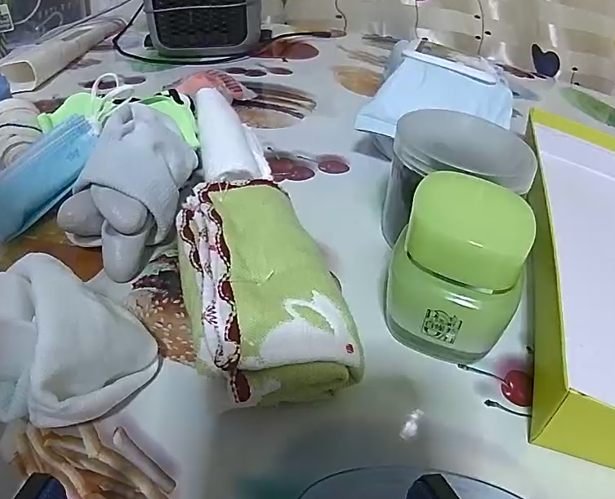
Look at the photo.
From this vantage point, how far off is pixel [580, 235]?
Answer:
About 282 millimetres.
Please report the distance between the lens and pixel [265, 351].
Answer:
About 157 millimetres.
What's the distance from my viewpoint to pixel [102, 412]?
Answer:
About 162 millimetres.
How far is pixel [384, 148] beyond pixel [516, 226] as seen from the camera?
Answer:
About 150 millimetres.
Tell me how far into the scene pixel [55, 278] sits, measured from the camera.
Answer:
About 155 millimetres.
